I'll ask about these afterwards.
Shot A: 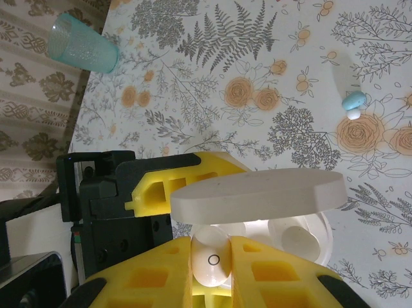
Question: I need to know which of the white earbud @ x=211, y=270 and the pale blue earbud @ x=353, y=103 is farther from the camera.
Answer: the pale blue earbud

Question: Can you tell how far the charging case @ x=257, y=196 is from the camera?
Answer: 2.7 inches

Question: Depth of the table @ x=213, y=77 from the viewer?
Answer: 13.8 inches

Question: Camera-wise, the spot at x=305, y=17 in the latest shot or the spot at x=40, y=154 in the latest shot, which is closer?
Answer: the spot at x=305, y=17 in the latest shot

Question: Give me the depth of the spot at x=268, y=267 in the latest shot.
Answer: 2.8 inches

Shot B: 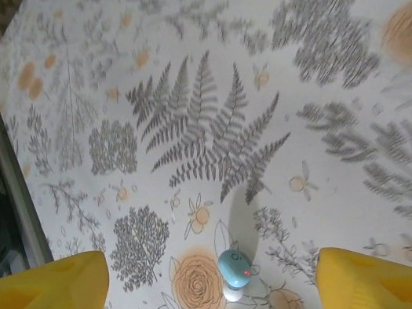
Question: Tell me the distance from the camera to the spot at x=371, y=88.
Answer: 6.4 inches

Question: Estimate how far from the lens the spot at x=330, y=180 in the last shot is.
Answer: 6.5 inches

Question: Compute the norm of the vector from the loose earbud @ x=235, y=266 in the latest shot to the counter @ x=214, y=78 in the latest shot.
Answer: 5.2 inches

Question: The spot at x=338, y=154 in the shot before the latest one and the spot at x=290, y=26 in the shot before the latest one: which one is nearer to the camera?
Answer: the spot at x=338, y=154 in the shot before the latest one

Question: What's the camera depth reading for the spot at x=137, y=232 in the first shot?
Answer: 5.7 inches

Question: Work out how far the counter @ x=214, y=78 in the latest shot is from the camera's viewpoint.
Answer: 8.9 inches

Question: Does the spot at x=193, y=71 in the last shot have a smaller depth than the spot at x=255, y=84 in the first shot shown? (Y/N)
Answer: Y

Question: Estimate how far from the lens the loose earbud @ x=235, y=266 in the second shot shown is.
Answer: 6.8 inches

